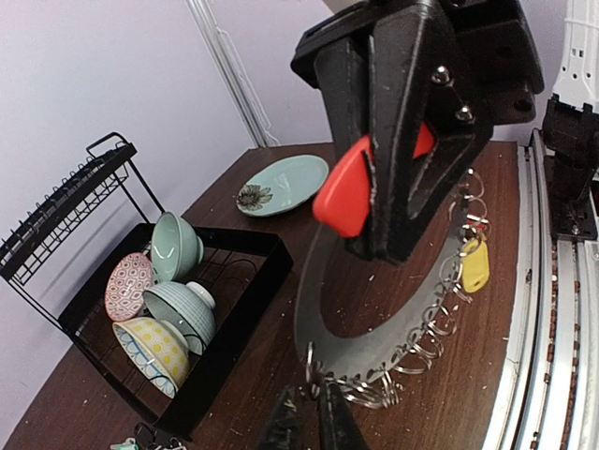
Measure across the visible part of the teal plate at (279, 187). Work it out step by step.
True size ≈ 19.4 cm
Opposite edges: (239, 207), (326, 164)
Apparent size = √((326 − 239)² + (207 − 164)²) = 97 px
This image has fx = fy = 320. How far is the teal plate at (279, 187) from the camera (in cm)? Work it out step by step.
Depth = focal length × true size ÷ apparent size = 320 × 19.4 ÷ 97 = 64.0 cm
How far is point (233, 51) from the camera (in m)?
0.733
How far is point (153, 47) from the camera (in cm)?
59.2
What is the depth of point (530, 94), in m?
0.092
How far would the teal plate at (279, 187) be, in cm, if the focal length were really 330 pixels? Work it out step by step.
Depth = focal length × true size ÷ apparent size = 330 × 19.4 ÷ 97 = 66.0 cm
